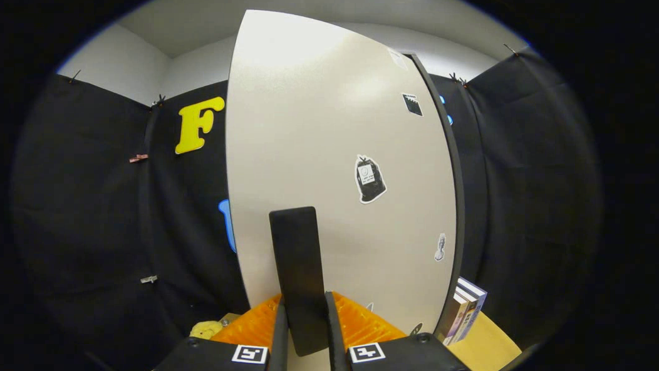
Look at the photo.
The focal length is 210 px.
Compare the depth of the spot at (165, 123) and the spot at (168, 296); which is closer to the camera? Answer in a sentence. That would be the spot at (168, 296).
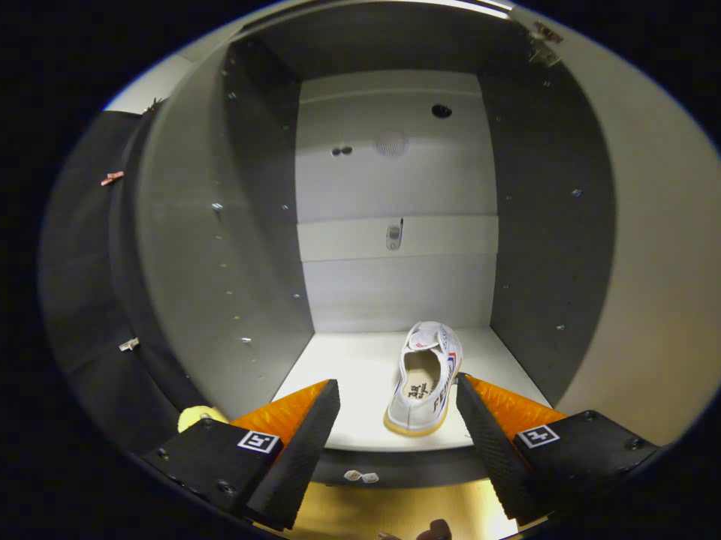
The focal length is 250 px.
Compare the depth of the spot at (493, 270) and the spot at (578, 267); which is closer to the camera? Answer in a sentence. That would be the spot at (578, 267).
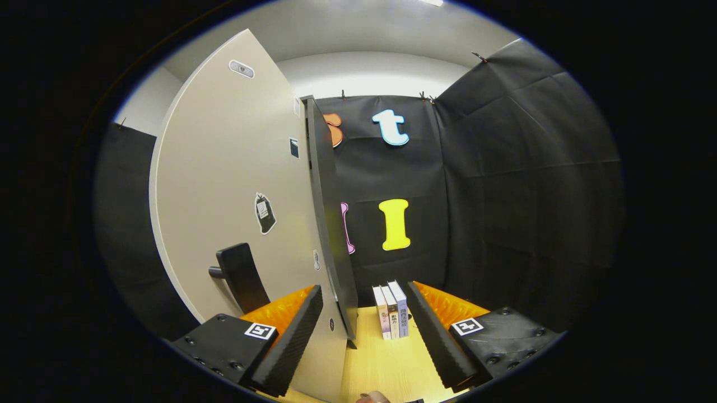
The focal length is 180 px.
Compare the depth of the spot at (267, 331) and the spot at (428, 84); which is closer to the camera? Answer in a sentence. That would be the spot at (267, 331).
